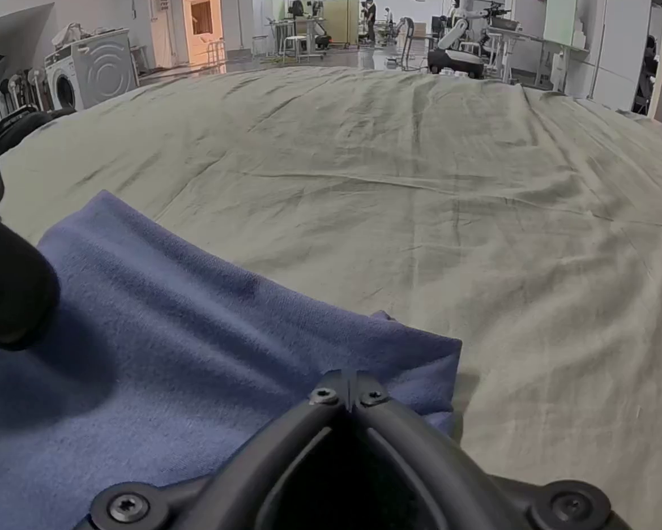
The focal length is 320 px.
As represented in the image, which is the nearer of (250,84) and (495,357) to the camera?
(495,357)

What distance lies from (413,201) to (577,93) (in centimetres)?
399.1

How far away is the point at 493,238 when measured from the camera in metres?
0.21

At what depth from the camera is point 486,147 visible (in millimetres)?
336

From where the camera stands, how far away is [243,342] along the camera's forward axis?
14.1cm

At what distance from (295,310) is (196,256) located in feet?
0.20

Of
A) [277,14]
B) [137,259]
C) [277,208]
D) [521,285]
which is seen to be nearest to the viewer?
[137,259]

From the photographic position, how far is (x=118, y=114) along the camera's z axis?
0.60 m

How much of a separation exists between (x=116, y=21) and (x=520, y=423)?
8.56m

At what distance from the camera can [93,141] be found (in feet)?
1.46

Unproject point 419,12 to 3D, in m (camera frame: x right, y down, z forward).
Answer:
(1.791, -5.272, 5.145)

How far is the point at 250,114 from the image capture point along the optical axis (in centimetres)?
45.9

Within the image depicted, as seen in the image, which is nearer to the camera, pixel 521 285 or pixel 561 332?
pixel 561 332

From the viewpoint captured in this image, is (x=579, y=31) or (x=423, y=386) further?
(x=579, y=31)

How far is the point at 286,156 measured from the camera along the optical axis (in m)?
0.32

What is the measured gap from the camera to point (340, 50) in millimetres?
5431

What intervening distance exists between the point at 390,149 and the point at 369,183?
0.279 ft

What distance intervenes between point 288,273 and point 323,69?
2.841 feet

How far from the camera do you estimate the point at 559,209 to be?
23.7 centimetres

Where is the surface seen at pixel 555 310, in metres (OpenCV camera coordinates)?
(0.132, 0.029, 0.158)

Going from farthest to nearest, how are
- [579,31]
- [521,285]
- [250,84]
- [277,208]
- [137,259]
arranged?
[579,31], [250,84], [277,208], [521,285], [137,259]

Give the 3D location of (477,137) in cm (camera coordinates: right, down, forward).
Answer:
(18.7, -16.2, 36.2)

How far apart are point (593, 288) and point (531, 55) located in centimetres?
562.7
